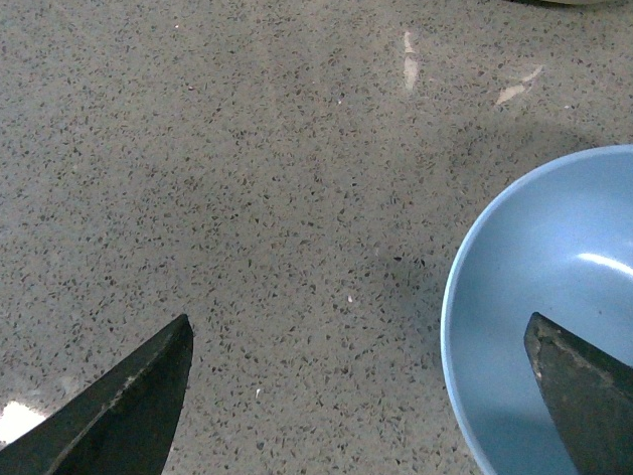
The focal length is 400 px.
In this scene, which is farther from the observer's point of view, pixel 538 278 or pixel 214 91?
pixel 214 91

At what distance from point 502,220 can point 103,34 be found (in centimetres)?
25.6

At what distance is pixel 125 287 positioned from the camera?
0.648ft

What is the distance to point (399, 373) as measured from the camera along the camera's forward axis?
0.574ft

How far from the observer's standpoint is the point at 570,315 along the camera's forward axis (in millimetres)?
177

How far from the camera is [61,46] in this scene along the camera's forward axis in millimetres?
250

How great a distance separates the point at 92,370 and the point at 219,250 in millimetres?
82

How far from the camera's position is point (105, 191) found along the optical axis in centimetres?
21.5

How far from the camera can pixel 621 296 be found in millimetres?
177

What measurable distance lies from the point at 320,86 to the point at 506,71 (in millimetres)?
101

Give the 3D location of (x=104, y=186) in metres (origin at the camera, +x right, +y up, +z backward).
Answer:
(-0.115, 0.027, -0.216)

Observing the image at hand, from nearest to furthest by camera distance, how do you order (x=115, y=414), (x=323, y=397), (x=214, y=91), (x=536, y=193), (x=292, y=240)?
1. (x=115, y=414)
2. (x=536, y=193)
3. (x=323, y=397)
4. (x=292, y=240)
5. (x=214, y=91)

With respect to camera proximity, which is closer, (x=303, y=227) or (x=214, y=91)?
(x=303, y=227)

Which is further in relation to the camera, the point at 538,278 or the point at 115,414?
the point at 538,278

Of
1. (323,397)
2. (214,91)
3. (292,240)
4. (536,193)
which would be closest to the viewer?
(536,193)

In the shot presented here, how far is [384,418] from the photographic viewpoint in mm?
170

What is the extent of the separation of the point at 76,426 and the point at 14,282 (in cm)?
18.3

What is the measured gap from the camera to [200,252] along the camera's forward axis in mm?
200

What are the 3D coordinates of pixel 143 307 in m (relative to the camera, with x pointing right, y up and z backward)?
(-0.084, -0.034, -0.194)

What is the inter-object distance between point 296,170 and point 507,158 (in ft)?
0.350

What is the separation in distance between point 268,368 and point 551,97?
199mm

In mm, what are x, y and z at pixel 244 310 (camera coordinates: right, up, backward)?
(-34, -34, -189)

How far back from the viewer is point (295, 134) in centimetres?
21.5
